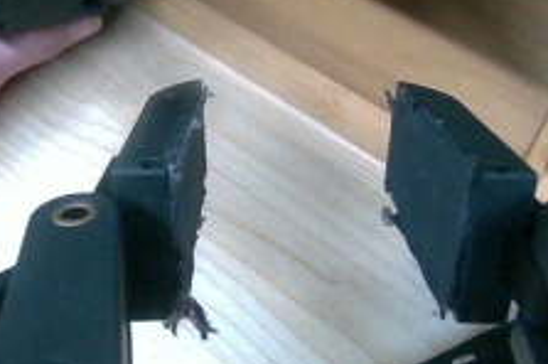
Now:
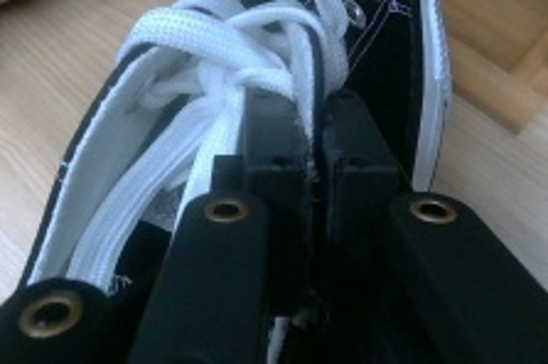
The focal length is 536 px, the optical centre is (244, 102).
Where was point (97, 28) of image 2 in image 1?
[51, 160]
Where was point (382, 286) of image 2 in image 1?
on the gripper
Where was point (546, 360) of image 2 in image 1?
on the gripper
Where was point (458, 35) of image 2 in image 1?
hidden
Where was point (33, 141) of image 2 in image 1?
out of view
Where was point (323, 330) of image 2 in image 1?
moved
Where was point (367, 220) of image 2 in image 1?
on the gripper
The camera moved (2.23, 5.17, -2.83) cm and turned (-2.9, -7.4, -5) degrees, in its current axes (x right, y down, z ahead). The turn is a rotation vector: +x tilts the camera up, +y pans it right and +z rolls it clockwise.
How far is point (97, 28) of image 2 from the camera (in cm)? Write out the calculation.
Same point in image 1: (51, 160)
Lens distortion: small
With the camera's turn undone = (51, 160) rotated by (2.9, 7.4, 5) degrees = (124, 118)
Parallax in y = 118 − 28 = 90 px
Pixels from centre = 118 − 102 = 16 px
Depth = (focal length × move down − pixels from centre × move ahead) / parallax = (536 × 5.17 − 16 × (-2.83)) / 90 = (2771.12 − (-45.28)) / 90 = 2816.4 / 90 = 31.3 cm
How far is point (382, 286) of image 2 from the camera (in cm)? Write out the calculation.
Same point in image 1: it moves with the camera, so can't triangulate
Depth ≈ 8.1 cm
